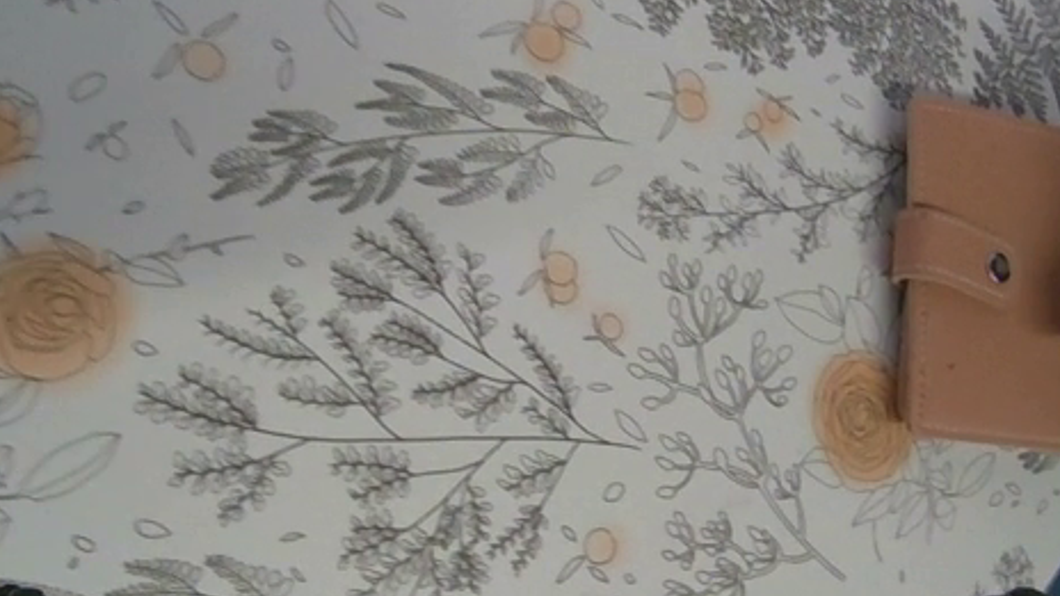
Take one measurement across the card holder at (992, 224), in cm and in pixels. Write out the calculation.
Actual size ~ 10.3 cm
Edges: (993, 113), (993, 441)
Size in pixels = 441 - 113 = 328 px
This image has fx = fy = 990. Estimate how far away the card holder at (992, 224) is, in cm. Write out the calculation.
Depth = focal length * actual size / size in pixels = 990 * 10.3 / 328 = 31.1 cm
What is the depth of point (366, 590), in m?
0.219
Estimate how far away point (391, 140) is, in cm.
23.8
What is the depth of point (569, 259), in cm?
25.4
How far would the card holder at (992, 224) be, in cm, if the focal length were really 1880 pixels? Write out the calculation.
Depth = focal length * actual size / size in pixels = 1880 * 10.3 / 328 = 59.0 cm
